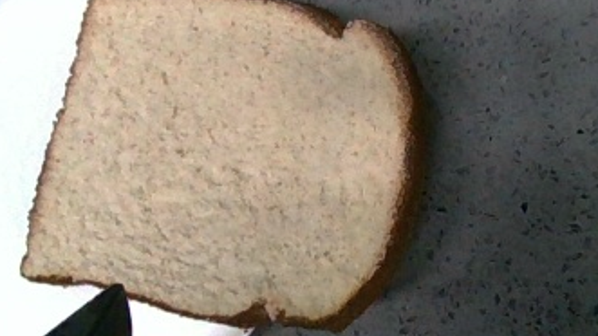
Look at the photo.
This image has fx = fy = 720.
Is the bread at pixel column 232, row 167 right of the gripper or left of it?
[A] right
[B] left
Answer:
[B] left
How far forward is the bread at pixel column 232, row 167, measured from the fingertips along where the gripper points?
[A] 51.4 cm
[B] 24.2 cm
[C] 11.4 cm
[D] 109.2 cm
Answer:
[C] 11.4 cm
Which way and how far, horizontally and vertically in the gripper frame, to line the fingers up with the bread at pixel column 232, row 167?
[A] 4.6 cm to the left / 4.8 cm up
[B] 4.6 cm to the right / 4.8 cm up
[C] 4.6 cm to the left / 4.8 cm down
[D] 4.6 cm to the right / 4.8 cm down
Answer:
[C] 4.6 cm to the left / 4.8 cm down
